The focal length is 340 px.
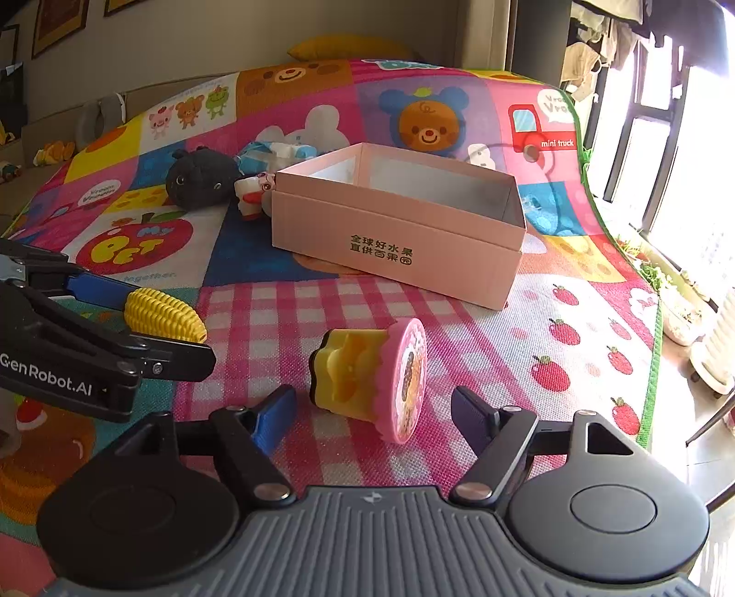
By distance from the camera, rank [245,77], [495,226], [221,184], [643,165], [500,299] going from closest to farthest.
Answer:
[495,226]
[500,299]
[221,184]
[245,77]
[643,165]

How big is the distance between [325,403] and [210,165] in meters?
0.312

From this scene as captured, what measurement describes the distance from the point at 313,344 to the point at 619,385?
21.6 centimetres

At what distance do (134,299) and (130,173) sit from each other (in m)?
0.444

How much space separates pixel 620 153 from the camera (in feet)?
7.126

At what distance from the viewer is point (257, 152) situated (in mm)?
364

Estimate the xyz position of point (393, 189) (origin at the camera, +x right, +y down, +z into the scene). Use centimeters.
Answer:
(2.7, -15.0, 41.1)

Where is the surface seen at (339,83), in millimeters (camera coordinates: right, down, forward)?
(-48, -338, 430)

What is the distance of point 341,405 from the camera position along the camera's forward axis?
125 millimetres

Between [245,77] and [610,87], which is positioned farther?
[610,87]

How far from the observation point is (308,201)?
25.0 cm

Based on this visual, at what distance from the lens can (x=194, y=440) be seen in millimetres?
78

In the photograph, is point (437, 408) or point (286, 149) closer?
point (437, 408)

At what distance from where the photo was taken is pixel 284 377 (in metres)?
0.175

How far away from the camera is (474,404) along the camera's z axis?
0.107 metres

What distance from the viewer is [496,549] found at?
4.1 cm

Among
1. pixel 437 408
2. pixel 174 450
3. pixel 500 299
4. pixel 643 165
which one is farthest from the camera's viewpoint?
pixel 643 165

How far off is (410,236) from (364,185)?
0.217 metres

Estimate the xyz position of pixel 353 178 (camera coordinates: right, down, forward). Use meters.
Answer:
(-0.023, -0.162, 0.403)

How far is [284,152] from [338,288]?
8.30 inches

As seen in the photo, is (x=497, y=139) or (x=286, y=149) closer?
(x=286, y=149)

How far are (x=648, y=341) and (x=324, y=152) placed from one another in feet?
1.524

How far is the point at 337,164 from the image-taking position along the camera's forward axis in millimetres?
346
